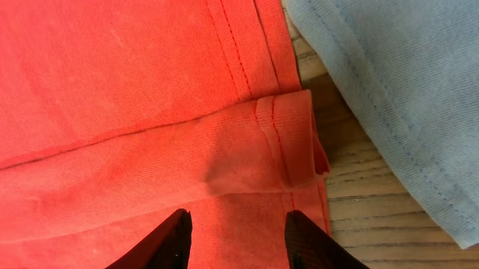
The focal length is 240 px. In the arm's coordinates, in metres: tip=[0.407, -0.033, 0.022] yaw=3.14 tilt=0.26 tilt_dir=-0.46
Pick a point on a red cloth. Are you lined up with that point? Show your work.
Red cloth: pixel (148, 130)
Spot straight below the gripper: (247, 194)
Error right in the image ≈ -0.054 m
Error up in the image ≈ 0.024 m
Image right, in the arm's axes = (cos(yaw), sin(yaw)) = (cos(3.14), sin(3.14)) = (-1.000, 0.002)
Image up, in the arm's axes = (-sin(yaw), cos(yaw)) = (-0.002, -1.000)
Move = error right · image right + error up · image up = -0.054 · (-1.000, 0.002) + 0.024 · (-0.002, -1.000) = (0.054, -0.024) m
Target = tip + move = (0.407, -0.033) + (0.054, -0.024) = (0.461, -0.057) m
Length of the move = √(0.054² + (-0.024)²) = 0.059 m
Lined up (within 0.02 m)? 0.059 ≥ 0.02, so no
